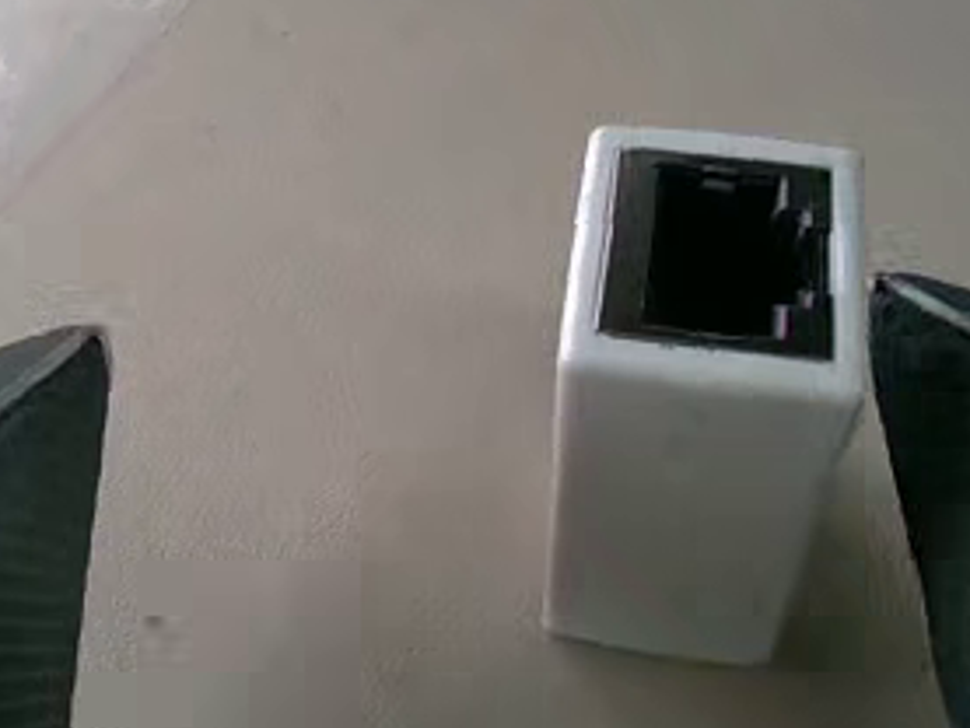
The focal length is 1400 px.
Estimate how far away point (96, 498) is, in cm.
10.8
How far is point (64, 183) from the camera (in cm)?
14.3
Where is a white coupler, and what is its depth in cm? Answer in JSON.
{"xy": [712, 390], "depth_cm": 7.9}
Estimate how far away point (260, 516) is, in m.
0.113
